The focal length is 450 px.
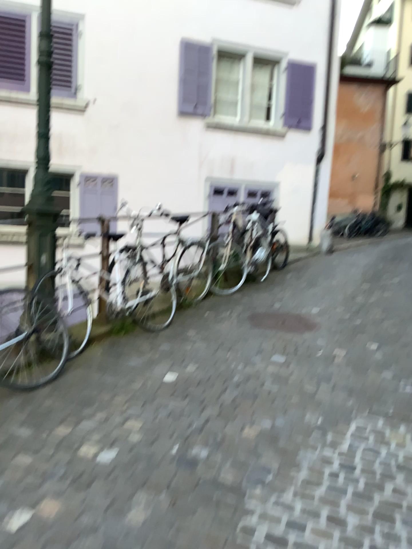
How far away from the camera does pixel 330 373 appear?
324 centimetres

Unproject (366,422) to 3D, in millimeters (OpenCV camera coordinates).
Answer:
(922, 879, 2576)

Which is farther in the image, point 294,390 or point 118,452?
point 294,390

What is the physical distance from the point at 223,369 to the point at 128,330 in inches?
42.3

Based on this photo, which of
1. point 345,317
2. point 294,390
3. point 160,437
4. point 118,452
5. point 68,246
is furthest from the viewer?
point 345,317

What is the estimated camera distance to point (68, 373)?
300 centimetres

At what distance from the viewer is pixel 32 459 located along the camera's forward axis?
6.88 ft

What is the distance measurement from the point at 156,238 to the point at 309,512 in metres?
2.98

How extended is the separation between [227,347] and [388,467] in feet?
5.48

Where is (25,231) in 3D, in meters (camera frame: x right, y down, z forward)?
(-1.30, -0.27, 3.27)

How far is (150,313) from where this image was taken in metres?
4.37

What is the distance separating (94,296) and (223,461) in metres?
1.96

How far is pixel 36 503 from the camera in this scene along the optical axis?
181cm

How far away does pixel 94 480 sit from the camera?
197 cm

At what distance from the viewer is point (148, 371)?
3113mm

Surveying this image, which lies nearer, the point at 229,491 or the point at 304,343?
the point at 229,491

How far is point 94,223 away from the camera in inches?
154

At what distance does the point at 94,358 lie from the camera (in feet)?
10.8

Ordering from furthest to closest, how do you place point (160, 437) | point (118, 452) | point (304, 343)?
1. point (304, 343)
2. point (160, 437)
3. point (118, 452)

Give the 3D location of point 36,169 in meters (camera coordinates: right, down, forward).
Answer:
(-1.23, -0.72, 3.28)

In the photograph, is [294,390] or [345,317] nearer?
[294,390]

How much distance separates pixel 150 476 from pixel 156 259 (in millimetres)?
2465

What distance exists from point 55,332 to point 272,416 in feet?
5.45
